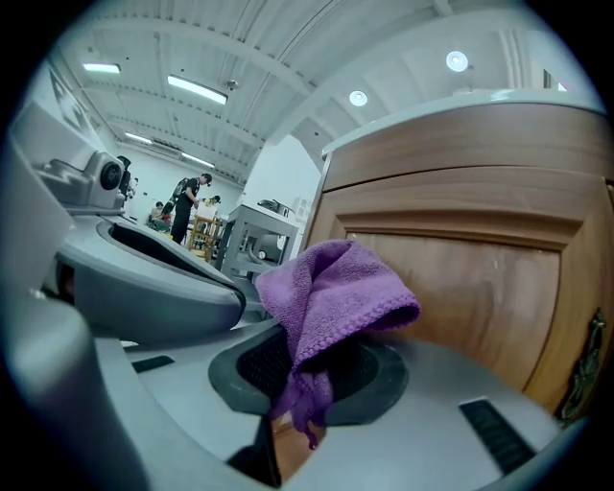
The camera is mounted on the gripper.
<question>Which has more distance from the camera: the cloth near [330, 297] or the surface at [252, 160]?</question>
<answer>surface at [252, 160]</answer>
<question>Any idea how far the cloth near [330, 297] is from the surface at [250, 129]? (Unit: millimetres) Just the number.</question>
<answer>3950</answer>
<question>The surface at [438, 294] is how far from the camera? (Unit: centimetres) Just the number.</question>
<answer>7.3</answer>
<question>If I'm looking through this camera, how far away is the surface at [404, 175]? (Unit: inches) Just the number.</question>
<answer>4.1</answer>
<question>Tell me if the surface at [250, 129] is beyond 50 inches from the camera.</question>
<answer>yes</answer>
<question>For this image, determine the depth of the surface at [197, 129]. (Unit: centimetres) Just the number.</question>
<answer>259.9</answer>
